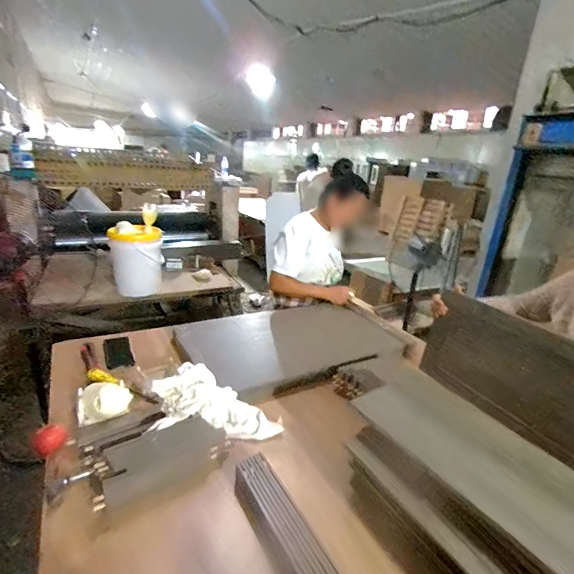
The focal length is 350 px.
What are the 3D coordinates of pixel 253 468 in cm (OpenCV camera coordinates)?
(-6.8, 36.6, 69.9)

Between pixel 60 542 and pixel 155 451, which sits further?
pixel 155 451

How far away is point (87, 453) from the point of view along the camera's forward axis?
2.398 feet

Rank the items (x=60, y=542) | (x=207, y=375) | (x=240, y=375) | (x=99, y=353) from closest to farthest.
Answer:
(x=60, y=542) < (x=207, y=375) < (x=99, y=353) < (x=240, y=375)

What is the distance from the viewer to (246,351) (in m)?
1.379

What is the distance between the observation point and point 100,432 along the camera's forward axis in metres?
0.787

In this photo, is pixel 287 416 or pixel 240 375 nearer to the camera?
pixel 287 416

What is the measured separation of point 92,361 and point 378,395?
0.916 meters

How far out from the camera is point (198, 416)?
80.7 cm

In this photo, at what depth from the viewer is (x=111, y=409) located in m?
0.844

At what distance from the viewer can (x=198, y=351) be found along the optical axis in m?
1.340

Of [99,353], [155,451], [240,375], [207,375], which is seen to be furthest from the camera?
[240,375]

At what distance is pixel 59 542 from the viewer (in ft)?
1.979

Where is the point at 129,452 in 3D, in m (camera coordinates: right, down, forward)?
(-0.333, 0.348, 0.731)

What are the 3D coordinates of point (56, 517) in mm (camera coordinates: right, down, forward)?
(-411, 410, 618)

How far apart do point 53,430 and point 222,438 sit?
14.43 inches

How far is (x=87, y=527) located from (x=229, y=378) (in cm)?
75.8

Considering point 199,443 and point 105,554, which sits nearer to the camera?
point 105,554

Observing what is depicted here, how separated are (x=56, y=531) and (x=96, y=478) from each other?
96 mm

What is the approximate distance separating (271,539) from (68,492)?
0.395 meters

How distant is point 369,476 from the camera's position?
701 mm

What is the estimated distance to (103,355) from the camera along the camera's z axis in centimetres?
114.2

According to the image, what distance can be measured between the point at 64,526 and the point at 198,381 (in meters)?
0.354
